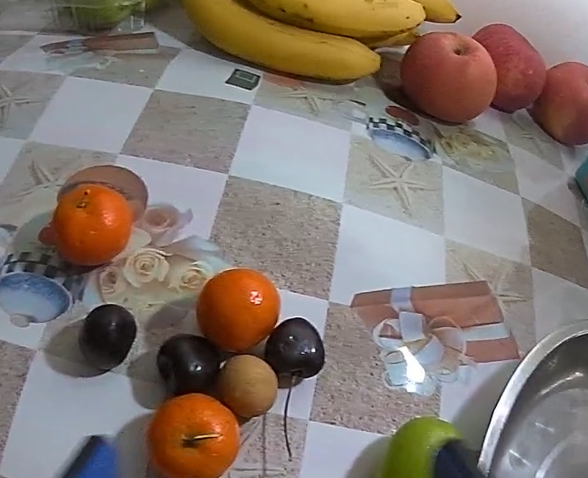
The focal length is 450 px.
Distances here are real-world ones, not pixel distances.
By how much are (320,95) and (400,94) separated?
72 millimetres

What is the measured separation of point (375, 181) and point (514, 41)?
205 mm

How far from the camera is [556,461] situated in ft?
0.667

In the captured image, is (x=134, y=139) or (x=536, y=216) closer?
(x=134, y=139)

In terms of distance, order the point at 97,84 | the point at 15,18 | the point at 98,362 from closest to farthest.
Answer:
the point at 98,362, the point at 97,84, the point at 15,18

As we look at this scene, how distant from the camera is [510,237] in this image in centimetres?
27.9

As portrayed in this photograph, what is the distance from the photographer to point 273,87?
1.005ft

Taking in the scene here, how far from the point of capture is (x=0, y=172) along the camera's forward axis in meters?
0.229

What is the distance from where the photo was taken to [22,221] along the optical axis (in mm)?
216

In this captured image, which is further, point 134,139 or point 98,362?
point 134,139

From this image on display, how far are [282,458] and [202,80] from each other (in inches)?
9.57

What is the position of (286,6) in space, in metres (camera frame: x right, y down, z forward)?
(-0.003, -0.164, 0.288)

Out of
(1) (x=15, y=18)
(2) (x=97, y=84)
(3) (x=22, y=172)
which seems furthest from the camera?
(1) (x=15, y=18)

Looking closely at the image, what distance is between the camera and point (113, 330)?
0.173 meters

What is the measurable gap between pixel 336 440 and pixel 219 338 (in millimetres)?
72

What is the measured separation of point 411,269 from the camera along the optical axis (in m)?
0.246

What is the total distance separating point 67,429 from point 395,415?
154 millimetres

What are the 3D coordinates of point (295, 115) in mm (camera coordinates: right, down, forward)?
(1, -82, 291)

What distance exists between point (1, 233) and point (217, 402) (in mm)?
154

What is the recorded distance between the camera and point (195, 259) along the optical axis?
224 mm

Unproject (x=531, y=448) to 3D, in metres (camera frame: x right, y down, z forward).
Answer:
(0.133, 0.109, 0.204)

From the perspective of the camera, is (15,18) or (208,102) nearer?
(208,102)

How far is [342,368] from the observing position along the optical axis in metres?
0.209
